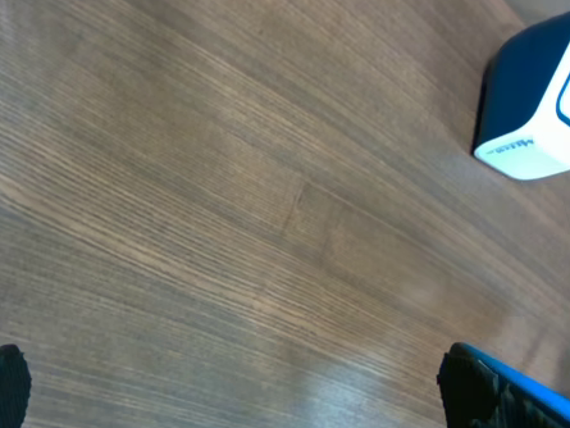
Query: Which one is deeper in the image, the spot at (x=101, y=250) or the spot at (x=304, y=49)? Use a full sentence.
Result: Measured from the camera, the farther of the spot at (x=304, y=49) and the spot at (x=101, y=250) is the spot at (x=304, y=49).
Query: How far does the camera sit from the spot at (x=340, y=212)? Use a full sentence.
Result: The picture puts the spot at (x=340, y=212) at a depth of 12.1 inches.
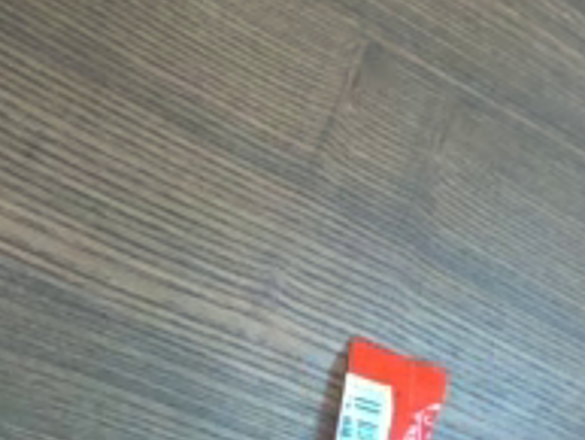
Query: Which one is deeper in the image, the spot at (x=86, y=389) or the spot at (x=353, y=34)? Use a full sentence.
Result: Measured from the camera, the farther of the spot at (x=353, y=34) and the spot at (x=86, y=389) is the spot at (x=353, y=34).
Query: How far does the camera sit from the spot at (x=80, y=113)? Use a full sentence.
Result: The picture puts the spot at (x=80, y=113) at a depth of 9.5 inches.
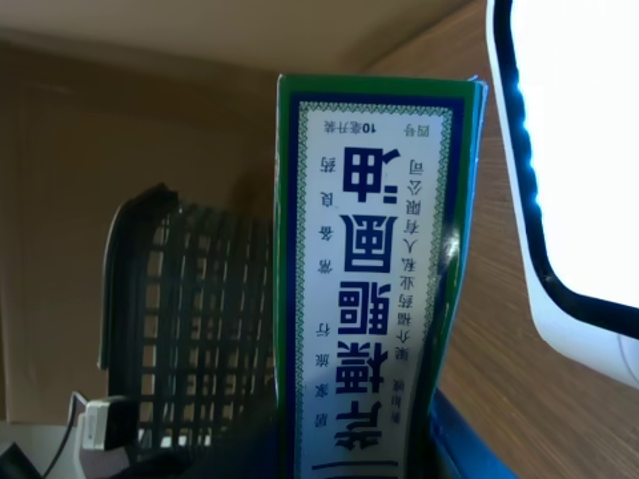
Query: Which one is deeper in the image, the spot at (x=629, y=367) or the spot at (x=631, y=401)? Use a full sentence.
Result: Measured from the camera, the farther of the spot at (x=631, y=401) and the spot at (x=629, y=367) is the spot at (x=631, y=401).
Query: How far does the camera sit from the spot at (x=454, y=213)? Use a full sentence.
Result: The picture puts the spot at (x=454, y=213) at a depth of 2.7 inches.
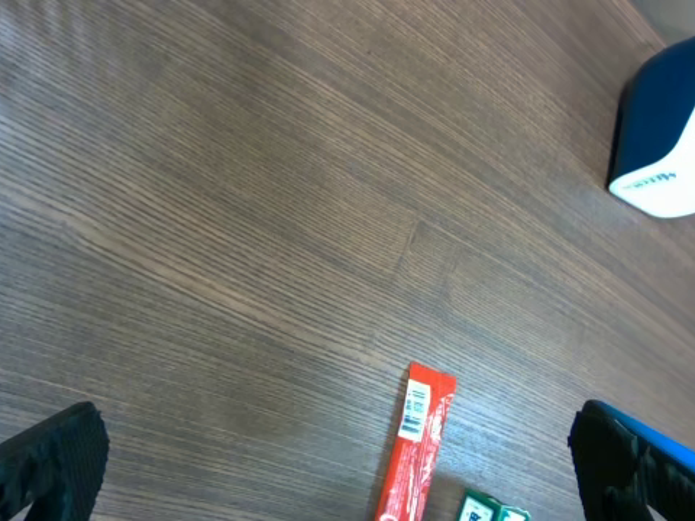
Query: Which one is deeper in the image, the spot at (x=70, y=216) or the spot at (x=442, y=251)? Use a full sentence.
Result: Measured from the camera, the farther of the spot at (x=442, y=251) and the spot at (x=70, y=216) is the spot at (x=442, y=251).
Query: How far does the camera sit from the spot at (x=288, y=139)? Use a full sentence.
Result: The picture puts the spot at (x=288, y=139) at a depth of 10.0 inches.
